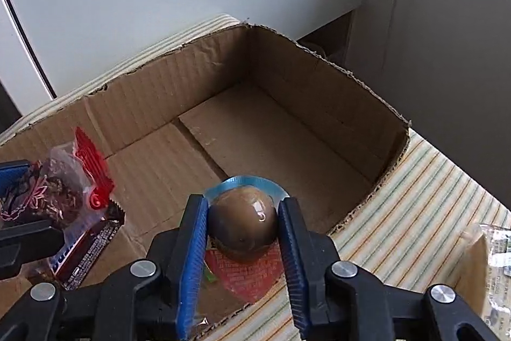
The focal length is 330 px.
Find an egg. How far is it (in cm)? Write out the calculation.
Location: (242, 215)
Edge pixels: (242, 186), (242, 262)
Size in the image = 262 - 186 = 76 px
Physical size: about 2.8 cm
Distance from the camera = focal length * physical size / size in the image = 330 * 2.8 / 76 = 12.2 cm
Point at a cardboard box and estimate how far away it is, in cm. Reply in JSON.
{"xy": [239, 101], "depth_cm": 28.8}
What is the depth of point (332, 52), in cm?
76.5
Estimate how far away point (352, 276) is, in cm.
7.5
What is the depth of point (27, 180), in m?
0.125
